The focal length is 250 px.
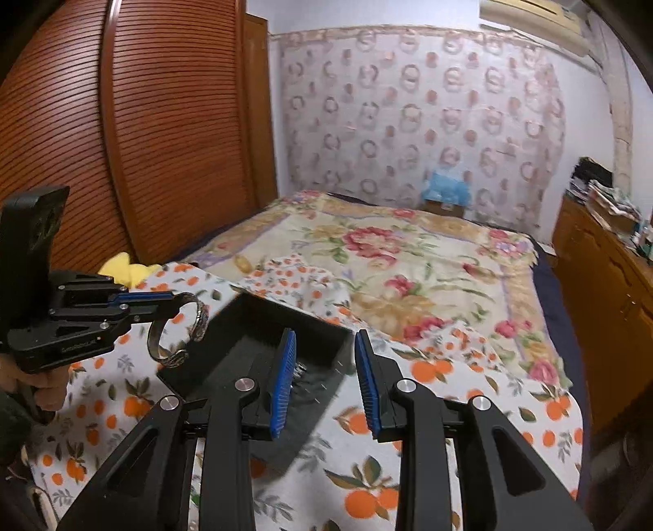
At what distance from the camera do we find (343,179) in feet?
6.684

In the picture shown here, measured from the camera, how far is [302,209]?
128.6 centimetres

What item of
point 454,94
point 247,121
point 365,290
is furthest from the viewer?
point 454,94

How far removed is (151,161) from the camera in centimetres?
71.0

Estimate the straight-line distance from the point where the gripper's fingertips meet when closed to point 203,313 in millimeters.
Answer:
98

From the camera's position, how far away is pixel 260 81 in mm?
1555

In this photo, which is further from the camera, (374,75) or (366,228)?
(374,75)

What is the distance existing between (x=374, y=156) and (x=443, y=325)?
1.618m

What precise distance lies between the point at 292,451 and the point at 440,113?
201.4 cm

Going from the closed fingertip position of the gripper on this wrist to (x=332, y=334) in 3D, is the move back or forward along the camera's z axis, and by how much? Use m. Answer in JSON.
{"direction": "forward", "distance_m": 0.084}

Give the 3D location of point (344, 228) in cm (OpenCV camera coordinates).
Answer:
(8.7, -22.2, 116.1)

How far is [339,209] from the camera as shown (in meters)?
1.319

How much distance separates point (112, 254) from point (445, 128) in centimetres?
210.3

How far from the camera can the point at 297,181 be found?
7.344 ft

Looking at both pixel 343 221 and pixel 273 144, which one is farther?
pixel 273 144

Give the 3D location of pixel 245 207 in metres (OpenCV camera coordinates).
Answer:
(-0.436, -0.370, 1.288)

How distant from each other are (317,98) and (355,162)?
25.70 inches

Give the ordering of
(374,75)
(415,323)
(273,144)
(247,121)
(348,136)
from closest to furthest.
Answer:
(415,323)
(247,121)
(374,75)
(348,136)
(273,144)

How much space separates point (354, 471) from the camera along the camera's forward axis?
156mm

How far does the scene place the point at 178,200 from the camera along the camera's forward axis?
0.891m

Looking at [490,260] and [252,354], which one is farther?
[490,260]

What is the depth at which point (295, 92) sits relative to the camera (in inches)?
68.41

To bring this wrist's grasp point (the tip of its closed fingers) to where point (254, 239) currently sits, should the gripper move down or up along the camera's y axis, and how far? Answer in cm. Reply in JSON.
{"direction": "up", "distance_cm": 18.3}

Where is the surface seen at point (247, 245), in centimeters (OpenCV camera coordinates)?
(-30.8, -11.8, 95.0)

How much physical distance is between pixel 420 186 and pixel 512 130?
0.904 metres

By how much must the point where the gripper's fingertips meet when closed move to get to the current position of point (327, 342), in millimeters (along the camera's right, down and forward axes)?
(1, 23, 88)

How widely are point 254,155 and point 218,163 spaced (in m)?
0.258
